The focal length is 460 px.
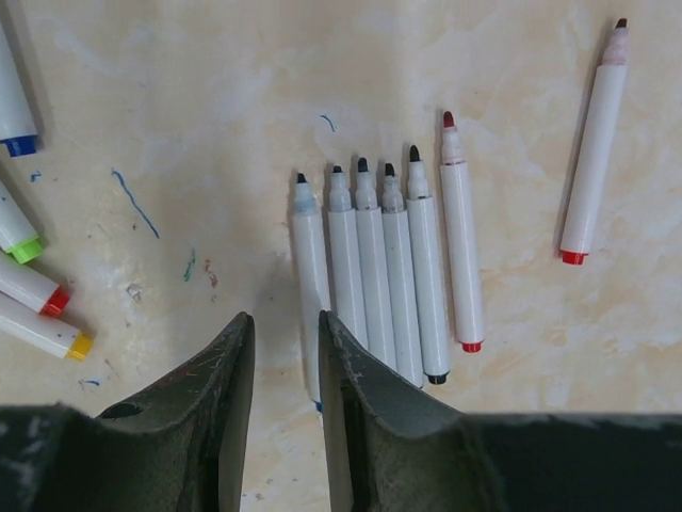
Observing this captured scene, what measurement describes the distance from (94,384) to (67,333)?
0.023 meters

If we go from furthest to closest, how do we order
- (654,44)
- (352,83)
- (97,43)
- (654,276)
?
(654,276) > (654,44) > (352,83) > (97,43)

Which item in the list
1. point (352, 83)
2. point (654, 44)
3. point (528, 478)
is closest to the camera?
point (528, 478)

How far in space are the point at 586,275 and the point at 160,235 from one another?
16.6 centimetres

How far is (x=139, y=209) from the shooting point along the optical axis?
0.138m

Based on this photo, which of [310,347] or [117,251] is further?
[310,347]

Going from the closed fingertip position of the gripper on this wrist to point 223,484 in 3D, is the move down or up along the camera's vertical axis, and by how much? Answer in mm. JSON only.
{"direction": "down", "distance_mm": 20}

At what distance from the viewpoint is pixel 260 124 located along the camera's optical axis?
143 millimetres

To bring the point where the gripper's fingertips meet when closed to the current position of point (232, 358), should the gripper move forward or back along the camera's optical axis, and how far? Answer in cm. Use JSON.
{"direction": "back", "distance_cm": 4.8}

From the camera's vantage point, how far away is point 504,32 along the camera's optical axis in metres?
0.160

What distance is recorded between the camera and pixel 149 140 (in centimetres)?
13.5

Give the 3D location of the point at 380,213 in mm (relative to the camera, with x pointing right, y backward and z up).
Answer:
(13, -156, 14)

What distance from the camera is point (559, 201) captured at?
183 millimetres

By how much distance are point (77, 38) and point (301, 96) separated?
6.6cm

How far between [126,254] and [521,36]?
5.93 inches

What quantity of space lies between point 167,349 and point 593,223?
161mm

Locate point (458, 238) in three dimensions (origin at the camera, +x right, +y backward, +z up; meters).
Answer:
(0.042, -0.171, 0.006)

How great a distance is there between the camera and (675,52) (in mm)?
182

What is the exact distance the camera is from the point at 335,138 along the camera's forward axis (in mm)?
151

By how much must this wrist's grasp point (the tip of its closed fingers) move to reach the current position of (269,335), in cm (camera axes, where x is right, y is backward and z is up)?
(-0.8, -1.2, -0.6)

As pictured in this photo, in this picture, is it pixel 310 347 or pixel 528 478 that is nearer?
pixel 528 478

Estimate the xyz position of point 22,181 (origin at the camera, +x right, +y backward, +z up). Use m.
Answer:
(-0.093, -0.127, 0.022)

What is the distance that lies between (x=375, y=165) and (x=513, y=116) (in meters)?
0.054

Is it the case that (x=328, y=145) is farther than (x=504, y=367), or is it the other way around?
(x=504, y=367)

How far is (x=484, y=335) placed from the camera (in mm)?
187

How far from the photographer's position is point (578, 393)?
0.684ft

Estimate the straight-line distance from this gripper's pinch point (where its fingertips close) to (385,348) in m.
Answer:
0.040
